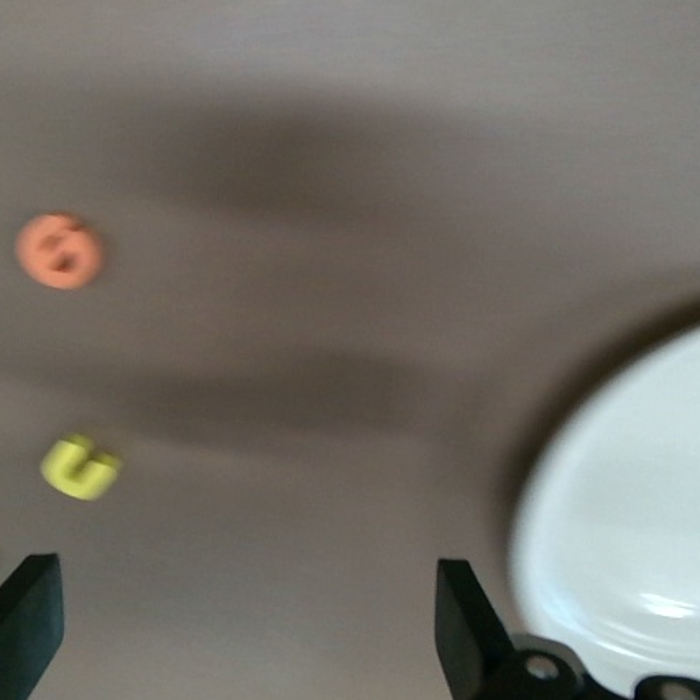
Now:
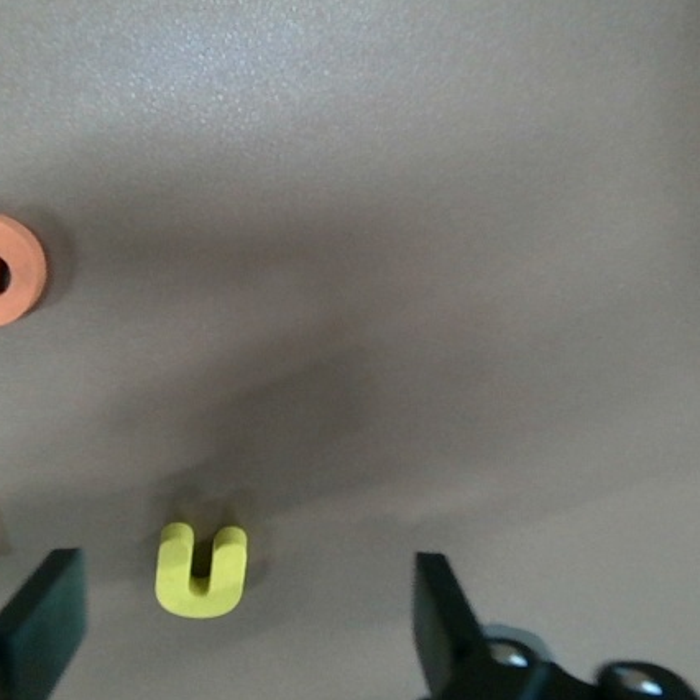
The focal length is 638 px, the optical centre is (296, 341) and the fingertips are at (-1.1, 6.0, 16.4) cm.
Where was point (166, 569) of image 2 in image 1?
[56, 455]
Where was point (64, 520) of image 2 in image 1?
[15, 403]
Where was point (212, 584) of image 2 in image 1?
[83, 478]
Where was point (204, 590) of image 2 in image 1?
[76, 479]
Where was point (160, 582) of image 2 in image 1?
[46, 460]
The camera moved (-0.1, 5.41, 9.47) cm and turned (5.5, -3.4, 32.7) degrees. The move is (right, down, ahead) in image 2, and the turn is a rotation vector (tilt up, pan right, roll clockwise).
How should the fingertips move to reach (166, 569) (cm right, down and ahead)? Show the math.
In image 1: (56, 455)
Lens distortion: small
Corrected for the turn = (56, 455) rotated by (-5.5, 3.4, -32.7) degrees = (207, 618)
Parallax in y = 618 - 569 = 49 px
Pixels from centre = 618 - 341 = 277 px
Depth = (focal length * move down - pixels from centre * move ahead) / parallax = (638 * 5.41 - 277 * 9.47) / 49 = (3451.58 - 2623.19) / 49 = 828.39 / 49 = 16.9 cm
Right of the camera = (x - centre x) * depth / focal length = (166 - 296) * 16.9 / 638 = -3.4 cm
Down from the camera = (y - centre y) * depth / focal length = (569 - 341) * 16.9 / 638 = 6.0 cm
Offset = (right, down, depth) - fingertips = (-3.4, 6.0, 16.9) - (-1.1, 6.0, 16.4) = (-2.3, 0.0, 0.5) cm
Would closing now pinch that exact spot? maybe
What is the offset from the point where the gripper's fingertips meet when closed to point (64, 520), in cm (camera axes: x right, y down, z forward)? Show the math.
In image 1: (15, 403)
Lens distortion: small
Corrected for the turn = (15, 403) rotated by (-5.5, 3.4, -32.7) degrees = (145, 593)
Parallax in x = 145 - 64 = 81 px
Pixels from centre = 145 - 296 = -151 px
Depth = (focal length * move right - pixels from centre * move ahead) / parallax = (638 * (-0.1) - (-151) * 9.47) / 81 = (-63.8 - (-1429.97)) / 81 = 1366.17 / 81 = 16.9 cm
Right of the camera = (x - centre x) * depth / focal length = (64 - 296) * 16.9 / 638 = -6.1 cm
Down from the camera = (y - centre y) * depth / focal length = (520 - 341) * 16.9 / 638 = 4.7 cm
Offset = (right, down, depth) - fingertips = (-6.1, 4.7, 16.9) - (-1.1, 6.0, 16.4) = (-5.0, -1.3, 0.5) cm
Would closing now pinch that exact spot? no
